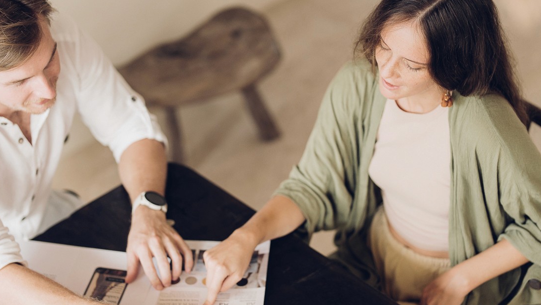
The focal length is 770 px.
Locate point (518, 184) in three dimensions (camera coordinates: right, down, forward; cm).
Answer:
(48, 6, 152)

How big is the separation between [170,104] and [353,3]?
1439 mm

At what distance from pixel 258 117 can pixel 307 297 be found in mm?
1717

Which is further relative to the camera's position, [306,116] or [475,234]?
[306,116]

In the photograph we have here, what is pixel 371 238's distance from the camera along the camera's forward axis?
187 centimetres

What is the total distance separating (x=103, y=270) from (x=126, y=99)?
494mm

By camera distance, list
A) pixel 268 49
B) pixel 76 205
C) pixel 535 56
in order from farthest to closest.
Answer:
pixel 535 56
pixel 268 49
pixel 76 205

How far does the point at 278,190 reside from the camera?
1744 millimetres

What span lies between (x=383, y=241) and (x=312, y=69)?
5.91 ft

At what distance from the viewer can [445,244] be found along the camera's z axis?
174 cm

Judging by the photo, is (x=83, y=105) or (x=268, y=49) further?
(x=268, y=49)

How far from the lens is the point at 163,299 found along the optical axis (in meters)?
1.49

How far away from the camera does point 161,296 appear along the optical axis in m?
1.49

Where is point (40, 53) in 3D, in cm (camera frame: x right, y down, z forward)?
(-44, -19, 147)

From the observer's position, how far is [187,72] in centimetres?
289

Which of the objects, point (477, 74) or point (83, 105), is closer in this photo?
point (477, 74)

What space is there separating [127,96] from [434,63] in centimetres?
78

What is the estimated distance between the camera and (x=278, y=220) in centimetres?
162

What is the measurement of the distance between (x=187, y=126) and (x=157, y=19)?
0.46 meters

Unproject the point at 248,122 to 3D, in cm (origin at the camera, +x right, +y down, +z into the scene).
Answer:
(-10, -13, 331)

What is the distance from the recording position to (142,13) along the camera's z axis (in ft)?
10.1

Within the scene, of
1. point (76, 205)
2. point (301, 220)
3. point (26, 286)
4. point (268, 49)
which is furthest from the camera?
point (268, 49)

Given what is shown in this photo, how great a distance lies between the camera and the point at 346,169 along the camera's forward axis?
1785 millimetres
